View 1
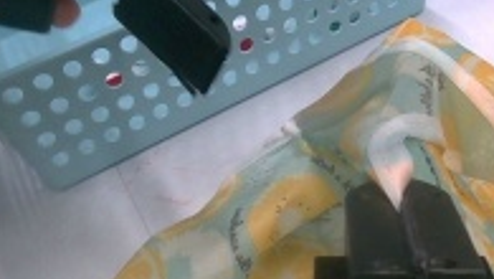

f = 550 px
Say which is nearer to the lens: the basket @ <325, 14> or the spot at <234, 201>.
Pretty sure it's the spot at <234, 201>.
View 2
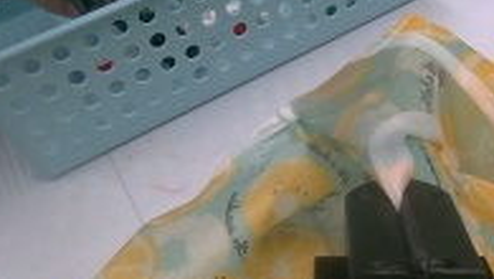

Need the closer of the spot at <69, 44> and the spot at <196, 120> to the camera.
That's the spot at <69, 44>.
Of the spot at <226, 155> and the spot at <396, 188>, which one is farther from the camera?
The spot at <226, 155> is more distant.
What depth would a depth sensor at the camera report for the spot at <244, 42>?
The camera is 32.9 cm from the spot at <244, 42>.
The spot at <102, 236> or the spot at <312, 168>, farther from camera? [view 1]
That would be the spot at <102, 236>.
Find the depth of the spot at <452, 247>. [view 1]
The spot at <452, 247> sits about 8.1 cm away.
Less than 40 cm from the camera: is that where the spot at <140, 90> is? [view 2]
yes
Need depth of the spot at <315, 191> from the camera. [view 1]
About 22.9 cm.
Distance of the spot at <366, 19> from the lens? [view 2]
Approximately 36.4 cm.
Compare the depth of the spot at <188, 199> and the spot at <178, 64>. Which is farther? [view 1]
It would be the spot at <188, 199>.
